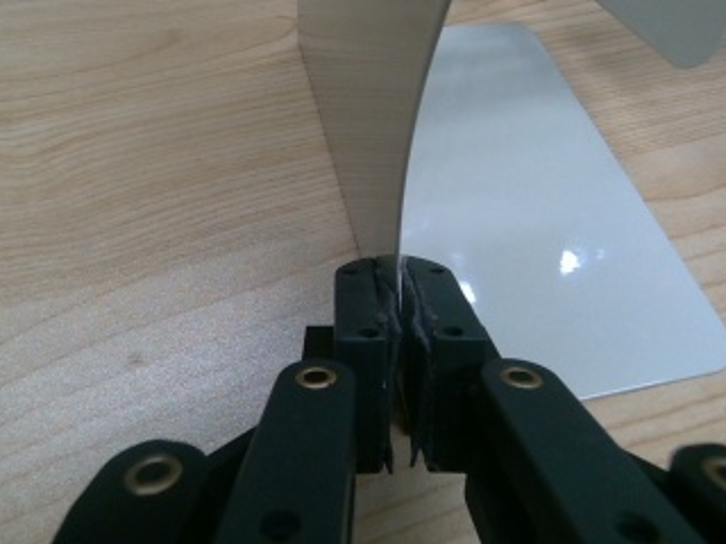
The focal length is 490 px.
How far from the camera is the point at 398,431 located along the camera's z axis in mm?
89

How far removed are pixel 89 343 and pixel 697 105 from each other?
20.3 centimetres

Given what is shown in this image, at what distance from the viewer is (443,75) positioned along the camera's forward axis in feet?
0.551

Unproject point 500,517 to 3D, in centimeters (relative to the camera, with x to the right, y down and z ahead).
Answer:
(1.8, 3.3, 6.6)

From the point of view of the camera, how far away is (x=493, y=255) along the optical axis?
13.1 centimetres

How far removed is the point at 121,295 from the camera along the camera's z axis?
4.41 inches

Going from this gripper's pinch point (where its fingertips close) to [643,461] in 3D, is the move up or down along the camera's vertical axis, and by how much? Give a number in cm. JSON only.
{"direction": "down", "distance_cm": 1.7}

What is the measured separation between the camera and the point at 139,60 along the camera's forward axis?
0.511 feet

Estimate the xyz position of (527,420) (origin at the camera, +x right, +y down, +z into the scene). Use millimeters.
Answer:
(20, 18, 62)

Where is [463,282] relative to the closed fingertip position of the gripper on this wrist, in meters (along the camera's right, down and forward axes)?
(0.021, -0.005, 0.011)

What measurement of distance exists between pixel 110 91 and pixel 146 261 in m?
0.065

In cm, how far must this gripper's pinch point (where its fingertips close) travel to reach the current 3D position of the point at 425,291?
2.7

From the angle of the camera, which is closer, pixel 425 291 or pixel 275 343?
pixel 425 291

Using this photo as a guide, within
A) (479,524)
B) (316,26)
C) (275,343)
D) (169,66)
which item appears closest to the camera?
(479,524)

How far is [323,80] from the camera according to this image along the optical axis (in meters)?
0.131

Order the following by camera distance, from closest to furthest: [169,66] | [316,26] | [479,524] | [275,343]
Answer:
[479,524] < [275,343] < [316,26] < [169,66]

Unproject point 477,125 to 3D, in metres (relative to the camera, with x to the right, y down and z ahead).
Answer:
(0.036, -0.046, 0.157)

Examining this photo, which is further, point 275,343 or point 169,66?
point 169,66

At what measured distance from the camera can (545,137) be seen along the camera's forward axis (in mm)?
157

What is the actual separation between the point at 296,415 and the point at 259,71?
131 millimetres

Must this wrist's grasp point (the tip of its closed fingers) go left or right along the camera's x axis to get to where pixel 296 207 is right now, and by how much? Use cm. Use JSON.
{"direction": "left", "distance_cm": 2.2}

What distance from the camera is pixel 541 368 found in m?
0.073

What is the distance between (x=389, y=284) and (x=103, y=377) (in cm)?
6.4

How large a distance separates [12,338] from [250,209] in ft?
0.203

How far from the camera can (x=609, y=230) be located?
14.0 centimetres

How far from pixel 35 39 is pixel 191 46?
5.0 cm
